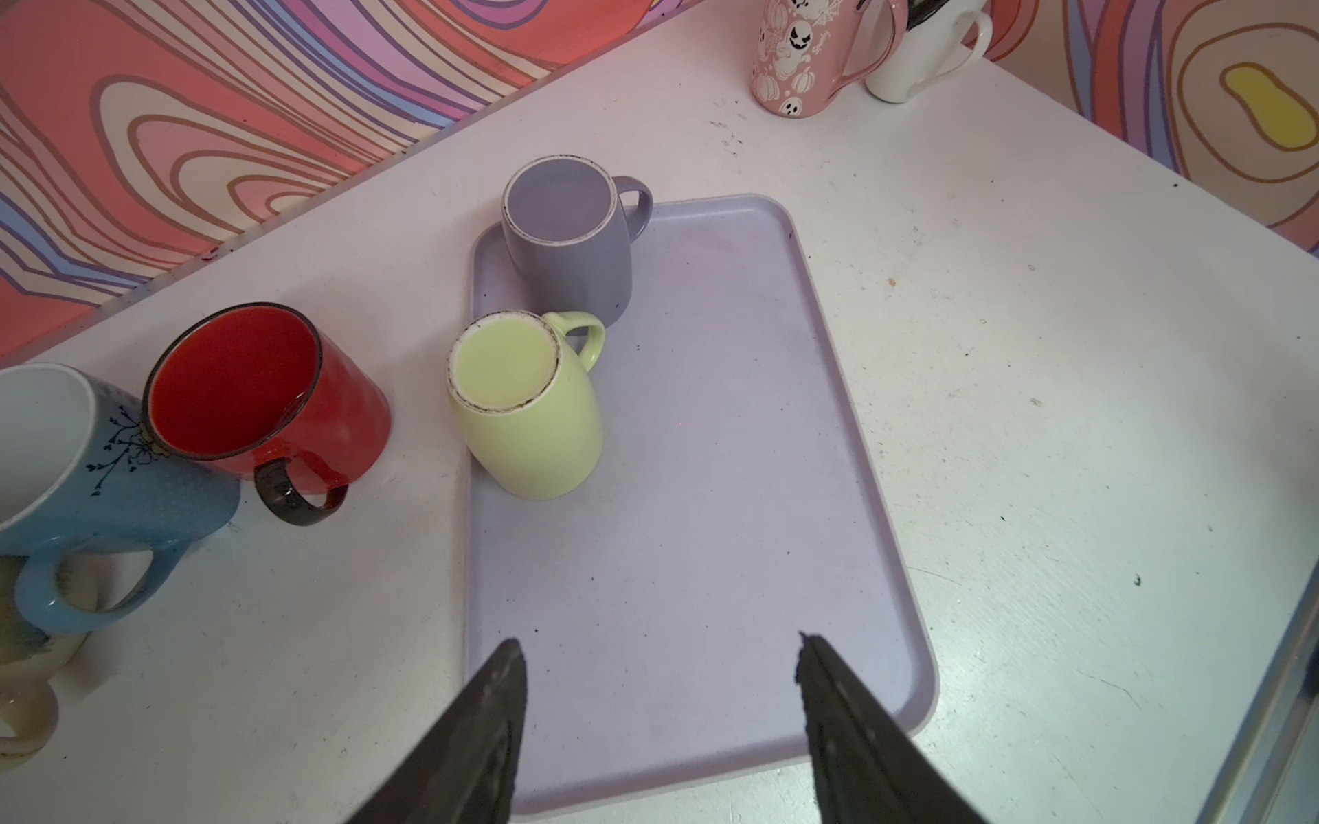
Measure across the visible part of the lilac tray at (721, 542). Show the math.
Real span ~ 27.5 cm
Edges: (468, 568), (863, 441)
Span in the image = sqrt((863 - 468)**2 + (568 - 441)**2) = 415 px
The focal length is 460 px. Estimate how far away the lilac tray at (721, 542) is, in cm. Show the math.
Distance = focal length * real span / span in the image = 460 * 27.5 / 415 = 30.5 cm
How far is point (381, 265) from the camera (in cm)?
38.3
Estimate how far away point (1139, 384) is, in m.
0.355
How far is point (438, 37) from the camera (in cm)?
42.1
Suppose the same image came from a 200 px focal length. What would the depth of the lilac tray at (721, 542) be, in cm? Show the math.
Distance = focal length * real span / span in the image = 200 * 27.5 / 415 = 13.3 cm
